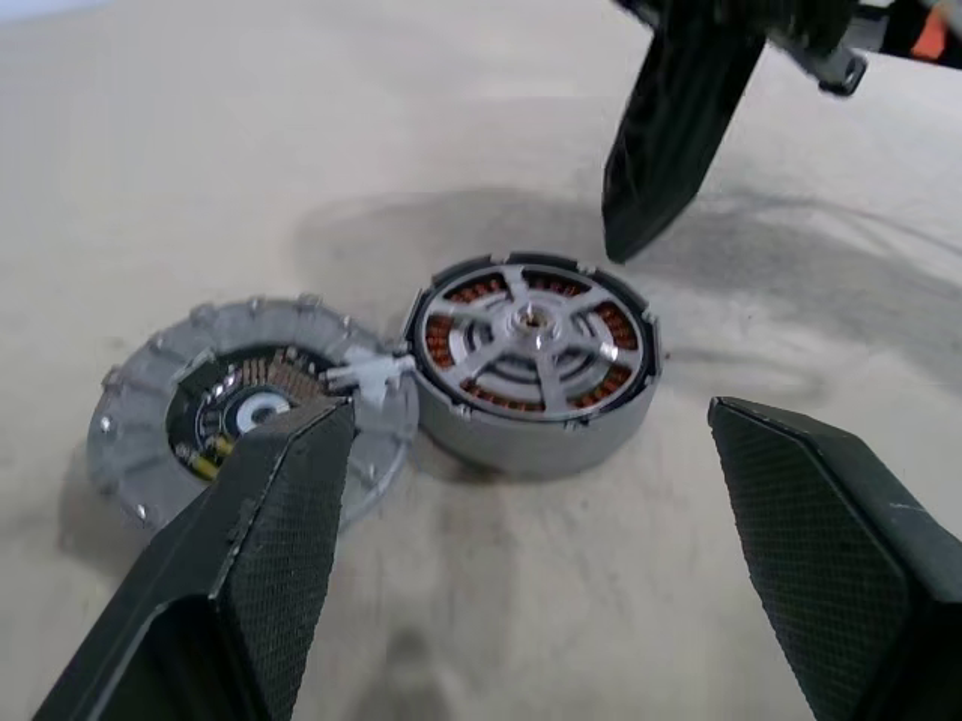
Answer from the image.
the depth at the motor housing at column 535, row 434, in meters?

Somewhere near 0.18 meters.

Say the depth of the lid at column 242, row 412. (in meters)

0.16 meters from the camera.

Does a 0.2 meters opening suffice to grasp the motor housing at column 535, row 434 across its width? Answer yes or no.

Yes.

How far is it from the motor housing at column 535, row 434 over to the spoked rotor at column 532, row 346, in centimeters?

About 3 centimeters apart.

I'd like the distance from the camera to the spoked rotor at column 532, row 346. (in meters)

Looks like 0.20 meters.

